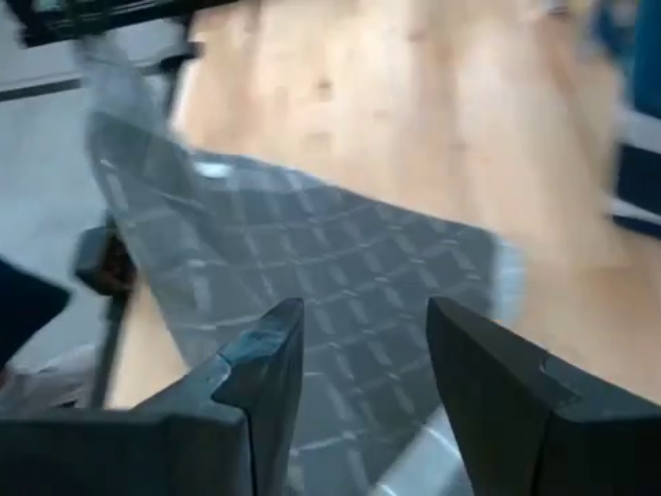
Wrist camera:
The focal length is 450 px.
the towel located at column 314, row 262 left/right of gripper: Left
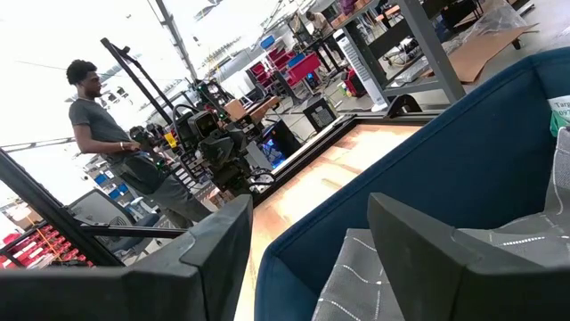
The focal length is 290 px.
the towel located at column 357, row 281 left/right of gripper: Right
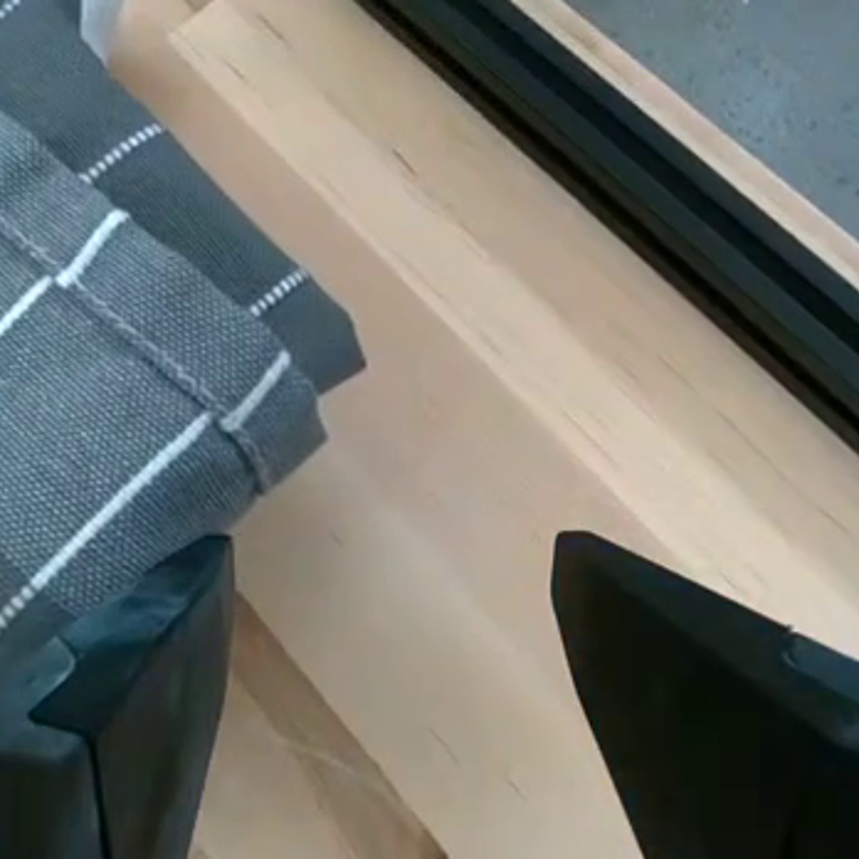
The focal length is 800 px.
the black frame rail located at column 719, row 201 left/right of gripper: Right
